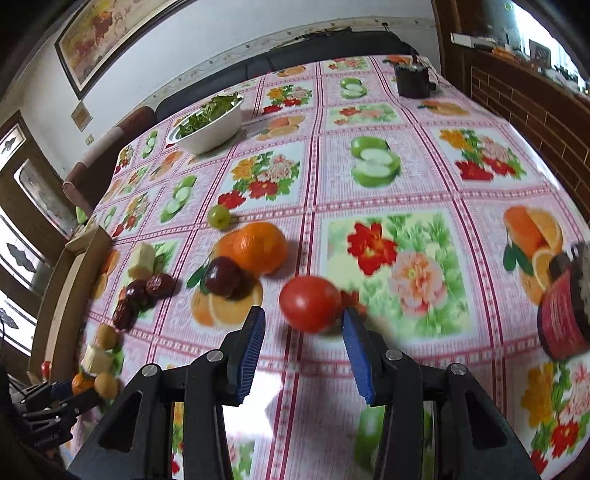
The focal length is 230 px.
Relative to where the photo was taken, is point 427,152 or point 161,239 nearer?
point 427,152

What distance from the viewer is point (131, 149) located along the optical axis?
18.02 inches

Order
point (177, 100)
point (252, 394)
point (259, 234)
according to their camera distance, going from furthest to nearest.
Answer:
1. point (177, 100)
2. point (259, 234)
3. point (252, 394)

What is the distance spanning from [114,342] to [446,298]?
281 mm

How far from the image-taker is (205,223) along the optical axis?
0.219 metres

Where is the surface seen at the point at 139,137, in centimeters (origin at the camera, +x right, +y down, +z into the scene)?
(-46.4, -33.5, 46.2)

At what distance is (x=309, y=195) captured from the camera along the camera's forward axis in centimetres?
19.6

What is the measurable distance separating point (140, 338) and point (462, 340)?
0.247m

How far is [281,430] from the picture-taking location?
0.319 feet

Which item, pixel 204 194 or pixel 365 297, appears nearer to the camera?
pixel 365 297

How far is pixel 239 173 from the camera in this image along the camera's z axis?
0.253 m

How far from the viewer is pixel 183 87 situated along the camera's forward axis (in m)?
1.232

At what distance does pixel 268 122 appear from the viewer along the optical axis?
329 mm

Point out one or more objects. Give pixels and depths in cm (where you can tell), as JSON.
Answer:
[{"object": "small orange", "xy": [262, 247], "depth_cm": 14.1}, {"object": "loose green grape", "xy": [219, 216], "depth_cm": 19.3}, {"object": "red tomato", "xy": [310, 305], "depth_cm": 11.2}, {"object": "dark plum", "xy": [223, 275], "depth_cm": 14.8}, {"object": "red jar", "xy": [564, 318]}, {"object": "dark cup", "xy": [411, 79], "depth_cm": 24.4}]

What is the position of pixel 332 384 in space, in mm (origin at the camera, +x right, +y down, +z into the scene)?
(17, 70, 108)

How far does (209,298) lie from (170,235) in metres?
0.113

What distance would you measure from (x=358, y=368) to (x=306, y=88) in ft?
1.486

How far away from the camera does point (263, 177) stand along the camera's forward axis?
0.234 meters
